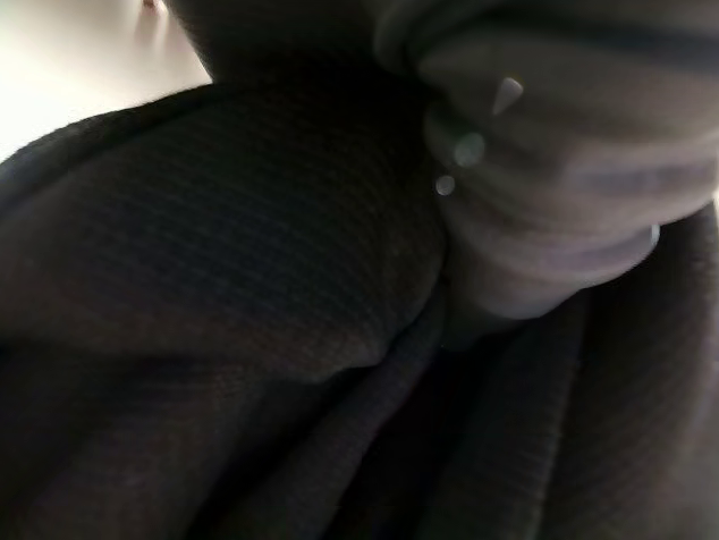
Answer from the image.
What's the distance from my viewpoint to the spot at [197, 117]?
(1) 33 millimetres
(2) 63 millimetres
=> 2
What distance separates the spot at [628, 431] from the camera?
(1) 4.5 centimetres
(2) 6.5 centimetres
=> 2
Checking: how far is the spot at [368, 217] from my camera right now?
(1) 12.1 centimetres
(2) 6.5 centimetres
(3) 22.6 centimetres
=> 2
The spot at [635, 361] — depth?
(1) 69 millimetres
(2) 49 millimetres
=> 1
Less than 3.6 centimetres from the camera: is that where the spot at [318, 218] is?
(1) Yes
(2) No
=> 2
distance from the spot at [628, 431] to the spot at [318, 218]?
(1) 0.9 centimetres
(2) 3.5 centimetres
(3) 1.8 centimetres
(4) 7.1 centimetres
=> 4
